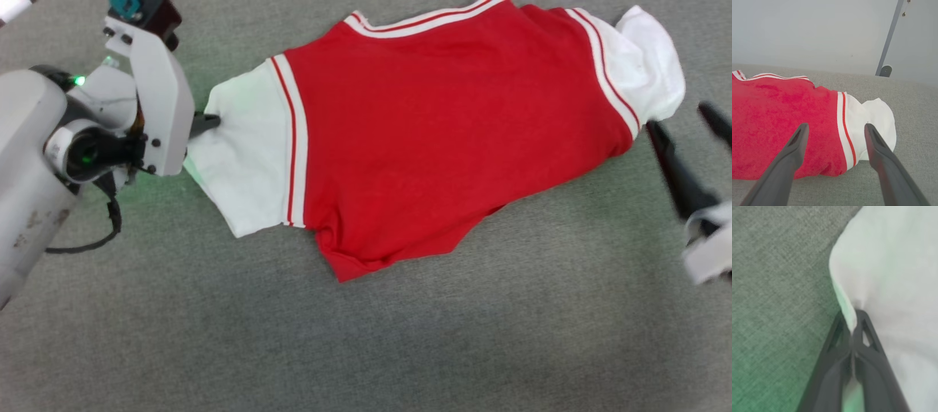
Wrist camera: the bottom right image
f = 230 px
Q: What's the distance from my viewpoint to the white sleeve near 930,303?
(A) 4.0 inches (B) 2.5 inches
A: A
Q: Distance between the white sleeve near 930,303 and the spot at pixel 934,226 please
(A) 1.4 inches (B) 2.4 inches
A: A
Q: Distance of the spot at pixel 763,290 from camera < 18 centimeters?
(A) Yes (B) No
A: A
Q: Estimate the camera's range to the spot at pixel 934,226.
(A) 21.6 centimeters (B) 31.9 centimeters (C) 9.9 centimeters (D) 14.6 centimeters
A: C
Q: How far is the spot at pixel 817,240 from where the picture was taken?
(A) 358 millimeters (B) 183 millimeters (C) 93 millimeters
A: C
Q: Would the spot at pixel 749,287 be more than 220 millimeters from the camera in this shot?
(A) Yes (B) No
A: B
